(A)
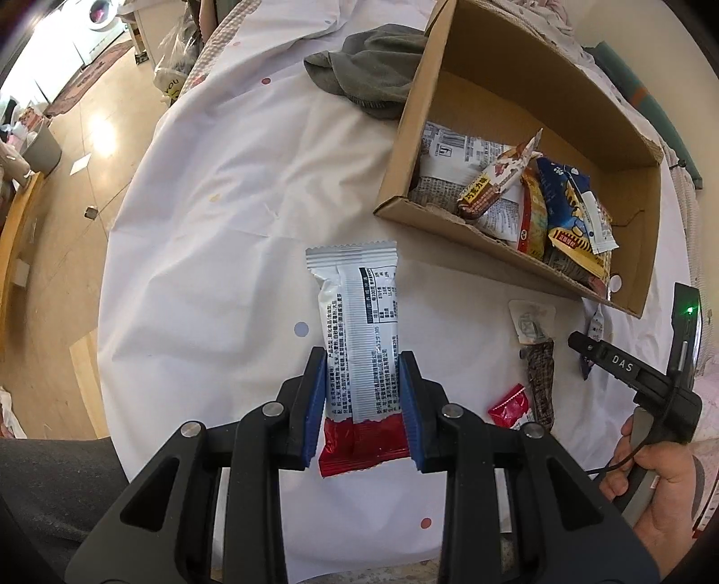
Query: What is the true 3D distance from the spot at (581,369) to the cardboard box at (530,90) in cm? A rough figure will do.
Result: 30
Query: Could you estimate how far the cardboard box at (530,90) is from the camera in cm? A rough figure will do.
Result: 18
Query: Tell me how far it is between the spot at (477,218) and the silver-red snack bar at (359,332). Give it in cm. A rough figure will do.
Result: 10
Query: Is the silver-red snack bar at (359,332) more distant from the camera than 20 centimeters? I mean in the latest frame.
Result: nope
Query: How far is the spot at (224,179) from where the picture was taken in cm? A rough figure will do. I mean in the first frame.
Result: 20
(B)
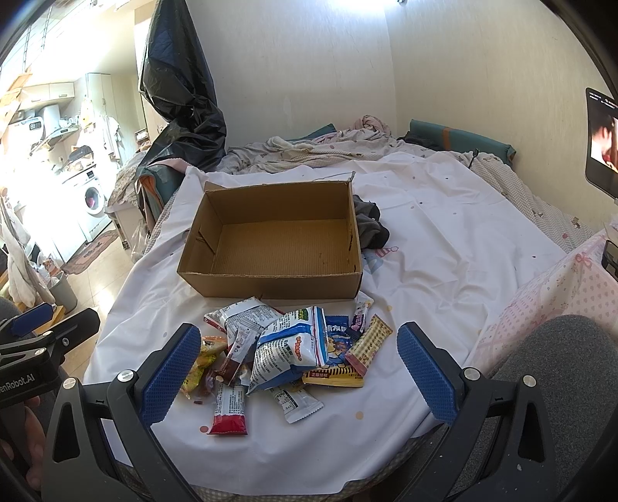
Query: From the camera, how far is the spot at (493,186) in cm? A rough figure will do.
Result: 56
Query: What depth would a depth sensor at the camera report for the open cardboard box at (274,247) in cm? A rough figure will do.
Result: 46
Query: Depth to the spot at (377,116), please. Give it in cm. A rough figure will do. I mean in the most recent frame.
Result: 164
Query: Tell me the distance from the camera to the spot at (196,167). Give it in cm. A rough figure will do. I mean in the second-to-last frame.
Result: 20
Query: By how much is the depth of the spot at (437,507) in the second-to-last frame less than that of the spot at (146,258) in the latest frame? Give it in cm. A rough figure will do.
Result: 33
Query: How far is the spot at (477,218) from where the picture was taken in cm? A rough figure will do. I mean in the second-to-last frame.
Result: 15
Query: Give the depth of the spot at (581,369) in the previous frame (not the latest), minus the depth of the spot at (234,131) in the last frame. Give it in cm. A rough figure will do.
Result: -141
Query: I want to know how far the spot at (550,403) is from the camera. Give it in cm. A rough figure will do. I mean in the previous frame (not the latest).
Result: 20
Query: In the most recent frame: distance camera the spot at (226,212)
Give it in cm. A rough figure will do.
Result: 48
